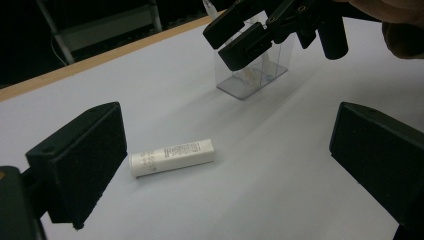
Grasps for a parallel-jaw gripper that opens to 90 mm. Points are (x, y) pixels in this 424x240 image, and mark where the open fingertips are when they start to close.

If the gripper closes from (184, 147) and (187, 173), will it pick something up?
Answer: Yes

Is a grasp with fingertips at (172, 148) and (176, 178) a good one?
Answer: Yes

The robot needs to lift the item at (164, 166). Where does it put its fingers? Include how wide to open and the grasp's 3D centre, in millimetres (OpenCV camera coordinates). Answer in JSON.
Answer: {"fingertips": [[148, 149], [184, 181]], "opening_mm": 64, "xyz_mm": [-52, 49, 238]}

